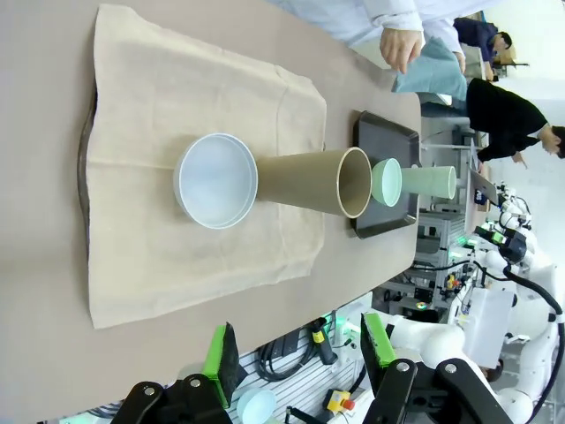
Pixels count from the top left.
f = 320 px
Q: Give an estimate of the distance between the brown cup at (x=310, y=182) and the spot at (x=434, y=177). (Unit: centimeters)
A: 46.7
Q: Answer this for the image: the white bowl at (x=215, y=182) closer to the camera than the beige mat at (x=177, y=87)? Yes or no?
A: No.
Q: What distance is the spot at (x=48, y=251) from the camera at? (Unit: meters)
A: 0.278
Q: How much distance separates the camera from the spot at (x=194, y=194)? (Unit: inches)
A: 15.5
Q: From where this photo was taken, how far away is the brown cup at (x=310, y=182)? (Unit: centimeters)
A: 38.2
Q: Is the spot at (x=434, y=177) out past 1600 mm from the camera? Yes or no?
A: No.
